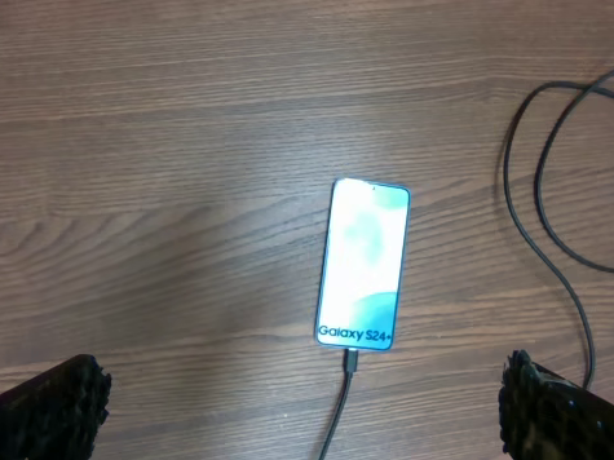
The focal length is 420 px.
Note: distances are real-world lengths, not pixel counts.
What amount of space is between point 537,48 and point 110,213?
0.46 meters

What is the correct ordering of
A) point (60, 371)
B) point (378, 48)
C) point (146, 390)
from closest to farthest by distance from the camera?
1. point (60, 371)
2. point (146, 390)
3. point (378, 48)

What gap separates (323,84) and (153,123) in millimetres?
165

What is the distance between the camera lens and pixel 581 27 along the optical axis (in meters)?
0.45

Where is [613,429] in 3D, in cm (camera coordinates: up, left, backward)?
(-3.1, -4.7, -6.4)

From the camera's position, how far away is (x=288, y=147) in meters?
0.40

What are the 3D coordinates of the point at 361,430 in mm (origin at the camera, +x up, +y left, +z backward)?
(-194, -52, -403)

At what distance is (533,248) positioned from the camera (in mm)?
433

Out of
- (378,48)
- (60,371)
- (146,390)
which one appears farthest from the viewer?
(378,48)

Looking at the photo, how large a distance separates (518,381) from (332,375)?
328 millimetres

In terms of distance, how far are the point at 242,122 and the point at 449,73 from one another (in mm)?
216

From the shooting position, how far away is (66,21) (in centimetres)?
37.7

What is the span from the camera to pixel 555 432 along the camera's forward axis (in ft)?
0.26

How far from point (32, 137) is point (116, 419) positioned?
0.26m

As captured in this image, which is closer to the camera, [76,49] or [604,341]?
[76,49]

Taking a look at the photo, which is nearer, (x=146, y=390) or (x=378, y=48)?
(x=146, y=390)

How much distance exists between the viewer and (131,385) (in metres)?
0.38

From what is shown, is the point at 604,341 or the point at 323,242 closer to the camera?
the point at 323,242

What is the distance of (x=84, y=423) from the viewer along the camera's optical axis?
9.0cm

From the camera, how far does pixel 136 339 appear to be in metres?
0.38

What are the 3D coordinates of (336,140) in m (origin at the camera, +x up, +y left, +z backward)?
(0.087, -0.029, -0.408)

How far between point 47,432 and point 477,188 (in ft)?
1.38

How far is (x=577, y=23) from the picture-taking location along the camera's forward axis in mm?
448
